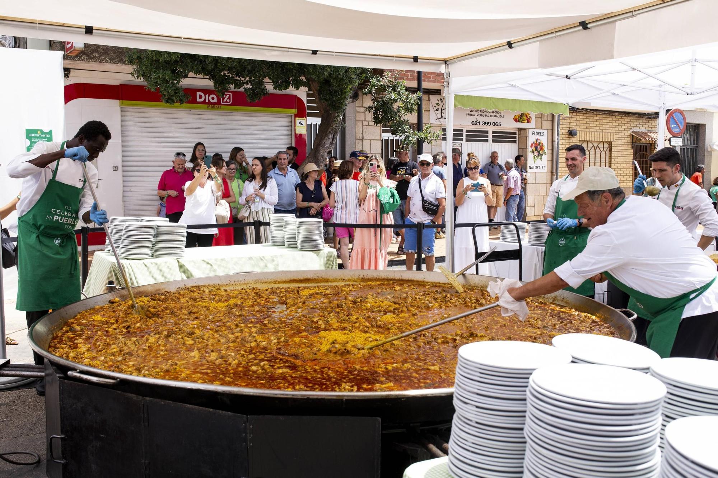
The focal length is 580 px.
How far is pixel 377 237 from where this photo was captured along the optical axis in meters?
7.07

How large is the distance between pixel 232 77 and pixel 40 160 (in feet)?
21.7

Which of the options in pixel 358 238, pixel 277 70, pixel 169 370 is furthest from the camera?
pixel 277 70

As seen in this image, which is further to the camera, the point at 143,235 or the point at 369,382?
the point at 143,235

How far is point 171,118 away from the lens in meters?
11.7

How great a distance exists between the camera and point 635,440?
1.21 m

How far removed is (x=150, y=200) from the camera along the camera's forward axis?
1179 centimetres

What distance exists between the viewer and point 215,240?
24.3 ft

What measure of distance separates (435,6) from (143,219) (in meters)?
3.19

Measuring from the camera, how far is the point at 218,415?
213 centimetres

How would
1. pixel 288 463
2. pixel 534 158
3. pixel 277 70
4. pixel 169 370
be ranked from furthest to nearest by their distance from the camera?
pixel 534 158, pixel 277 70, pixel 169 370, pixel 288 463

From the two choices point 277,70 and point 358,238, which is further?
point 277,70

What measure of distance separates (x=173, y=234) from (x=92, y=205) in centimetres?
95

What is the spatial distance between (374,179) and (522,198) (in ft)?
26.7

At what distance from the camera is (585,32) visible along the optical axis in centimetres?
429

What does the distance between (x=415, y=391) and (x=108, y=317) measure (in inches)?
85.7

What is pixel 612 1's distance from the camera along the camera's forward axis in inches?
150

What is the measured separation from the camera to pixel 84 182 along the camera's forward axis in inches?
172

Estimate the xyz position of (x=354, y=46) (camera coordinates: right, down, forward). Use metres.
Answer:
(-0.04, -1.69, 5.07)

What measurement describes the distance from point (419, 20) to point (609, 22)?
1.34m

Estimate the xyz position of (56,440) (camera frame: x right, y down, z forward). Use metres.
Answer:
(-1.36, 0.91, 2.61)

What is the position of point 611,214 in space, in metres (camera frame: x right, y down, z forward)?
(1.19, -0.12, 2.73)

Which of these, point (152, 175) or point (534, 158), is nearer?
point (152, 175)
